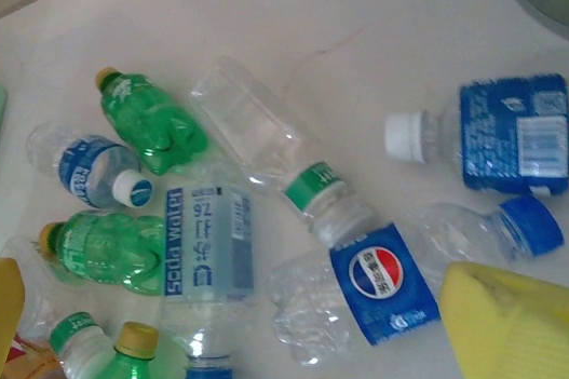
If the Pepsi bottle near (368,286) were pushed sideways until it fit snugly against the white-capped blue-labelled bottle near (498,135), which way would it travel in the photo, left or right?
right

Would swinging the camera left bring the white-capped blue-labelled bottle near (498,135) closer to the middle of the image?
no

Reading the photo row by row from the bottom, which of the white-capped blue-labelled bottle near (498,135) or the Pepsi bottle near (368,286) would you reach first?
the Pepsi bottle

